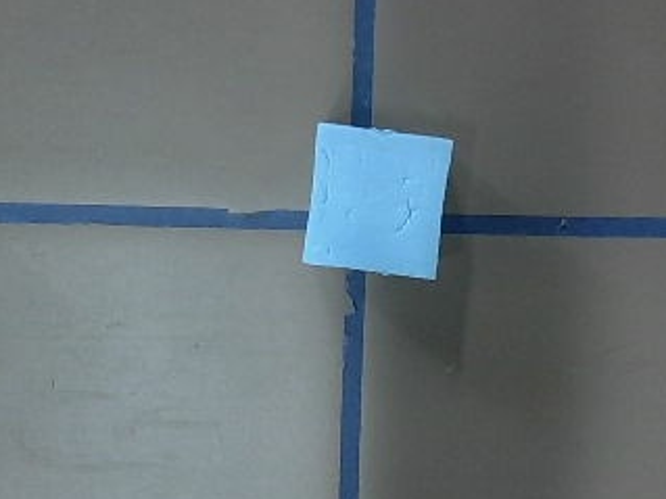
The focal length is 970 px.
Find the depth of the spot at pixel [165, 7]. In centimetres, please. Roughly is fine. 47 centimetres or so.
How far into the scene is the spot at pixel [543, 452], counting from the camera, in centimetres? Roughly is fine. That's 49 centimetres.
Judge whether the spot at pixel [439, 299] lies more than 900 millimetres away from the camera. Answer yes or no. No
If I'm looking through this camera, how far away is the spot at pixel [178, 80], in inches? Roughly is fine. 18 inches, roughly.
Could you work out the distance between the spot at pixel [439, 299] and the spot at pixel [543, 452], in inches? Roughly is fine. They're about 4 inches apart.
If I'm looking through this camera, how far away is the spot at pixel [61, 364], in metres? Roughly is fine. 0.48 metres, roughly.
